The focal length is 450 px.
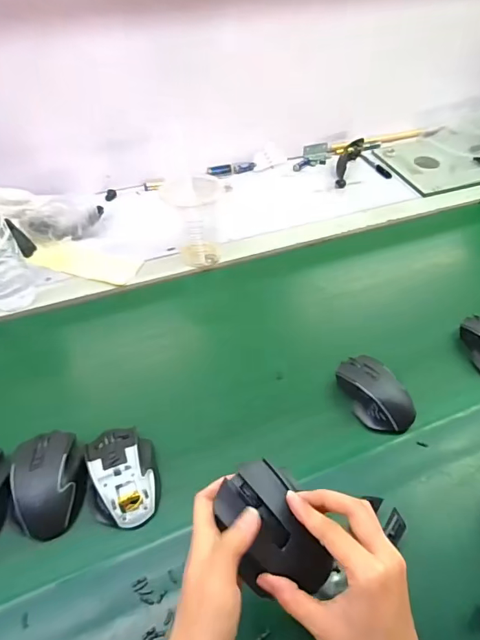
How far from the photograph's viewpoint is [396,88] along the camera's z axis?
1.019 metres

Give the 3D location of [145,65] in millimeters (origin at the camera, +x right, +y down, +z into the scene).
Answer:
(-156, -436, 856)

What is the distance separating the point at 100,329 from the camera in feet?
2.754

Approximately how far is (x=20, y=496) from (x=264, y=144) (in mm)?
795

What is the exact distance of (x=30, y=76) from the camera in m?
0.830

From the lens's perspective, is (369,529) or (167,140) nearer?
(369,529)

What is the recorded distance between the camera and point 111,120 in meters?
0.891

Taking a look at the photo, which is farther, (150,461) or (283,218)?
(283,218)

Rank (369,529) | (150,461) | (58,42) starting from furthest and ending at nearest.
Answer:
(58,42) → (150,461) → (369,529)

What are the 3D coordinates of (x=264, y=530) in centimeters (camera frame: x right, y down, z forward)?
(2.0, 16.2, 32.3)

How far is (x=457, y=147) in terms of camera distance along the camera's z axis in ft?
3.416

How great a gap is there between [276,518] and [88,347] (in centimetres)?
60.2

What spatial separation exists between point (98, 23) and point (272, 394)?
2.332 ft

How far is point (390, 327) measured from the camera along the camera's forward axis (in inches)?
32.82

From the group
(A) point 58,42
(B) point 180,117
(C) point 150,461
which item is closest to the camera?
(C) point 150,461

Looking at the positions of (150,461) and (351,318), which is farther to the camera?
(351,318)

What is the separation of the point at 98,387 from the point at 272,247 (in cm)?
40.8

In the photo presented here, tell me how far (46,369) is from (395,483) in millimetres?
624

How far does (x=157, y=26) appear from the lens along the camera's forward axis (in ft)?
2.709

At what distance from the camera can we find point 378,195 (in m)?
0.908

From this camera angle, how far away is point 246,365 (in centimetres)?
91.4

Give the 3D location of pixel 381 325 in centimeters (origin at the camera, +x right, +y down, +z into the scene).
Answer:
(28.0, 1.8, 84.0)

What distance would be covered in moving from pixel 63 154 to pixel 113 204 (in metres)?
0.118
